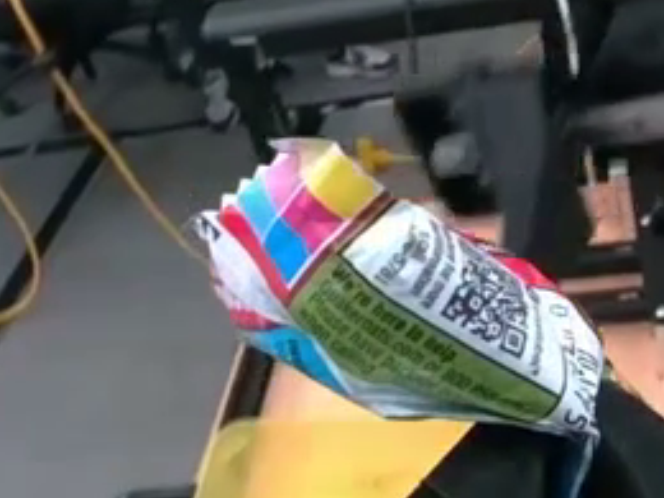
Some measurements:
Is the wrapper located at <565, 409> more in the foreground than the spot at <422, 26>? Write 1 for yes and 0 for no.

1

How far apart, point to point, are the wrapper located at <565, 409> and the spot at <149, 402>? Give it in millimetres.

1764 millimetres.

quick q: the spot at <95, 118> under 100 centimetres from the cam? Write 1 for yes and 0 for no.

0

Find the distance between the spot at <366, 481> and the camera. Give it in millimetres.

547 millimetres.

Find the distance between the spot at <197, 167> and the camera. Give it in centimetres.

242.3 centimetres.

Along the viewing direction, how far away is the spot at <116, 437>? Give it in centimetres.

173.0 centimetres.

